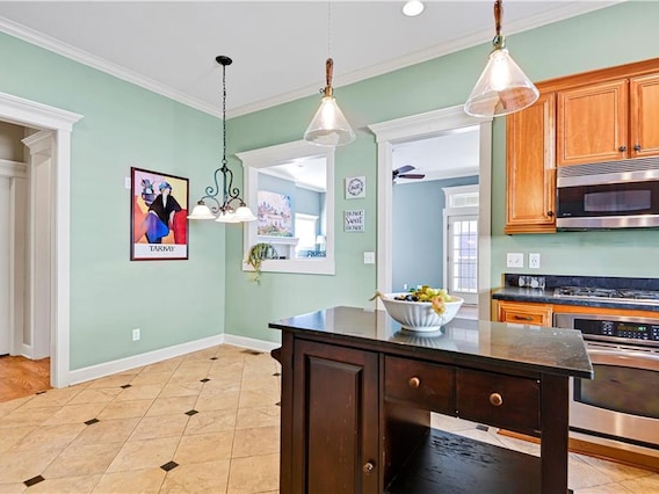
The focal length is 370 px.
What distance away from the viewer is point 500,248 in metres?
2.95

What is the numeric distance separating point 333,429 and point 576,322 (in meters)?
1.67

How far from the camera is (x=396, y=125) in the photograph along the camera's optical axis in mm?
3475

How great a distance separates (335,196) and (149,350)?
2622 millimetres

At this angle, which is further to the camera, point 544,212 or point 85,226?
point 85,226

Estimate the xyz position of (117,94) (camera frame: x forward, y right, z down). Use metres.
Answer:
(3.76, -2.13, -1.54)

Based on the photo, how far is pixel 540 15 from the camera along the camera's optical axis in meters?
2.78

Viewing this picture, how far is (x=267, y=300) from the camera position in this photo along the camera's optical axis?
14.7 ft

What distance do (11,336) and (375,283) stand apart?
4.32m

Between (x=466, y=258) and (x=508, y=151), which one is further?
(x=466, y=258)

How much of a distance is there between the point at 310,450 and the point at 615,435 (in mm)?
1827

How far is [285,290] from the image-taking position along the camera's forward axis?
4.35 metres

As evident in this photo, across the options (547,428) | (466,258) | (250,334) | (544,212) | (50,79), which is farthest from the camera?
(466,258)

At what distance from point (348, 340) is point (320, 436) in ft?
1.42

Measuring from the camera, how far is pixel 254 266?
4554 mm

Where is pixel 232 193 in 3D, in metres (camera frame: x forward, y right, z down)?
(4.76, -1.24, -0.69)

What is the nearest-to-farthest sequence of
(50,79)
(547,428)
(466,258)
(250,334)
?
(547,428), (50,79), (250,334), (466,258)

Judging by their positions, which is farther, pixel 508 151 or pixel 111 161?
pixel 111 161

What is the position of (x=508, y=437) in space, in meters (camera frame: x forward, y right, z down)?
(2.46, 1.21, 1.29)

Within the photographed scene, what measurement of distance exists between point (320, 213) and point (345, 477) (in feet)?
26.2

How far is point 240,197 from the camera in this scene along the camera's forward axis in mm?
4726

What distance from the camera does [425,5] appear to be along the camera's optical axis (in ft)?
8.85

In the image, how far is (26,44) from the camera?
3.14 m
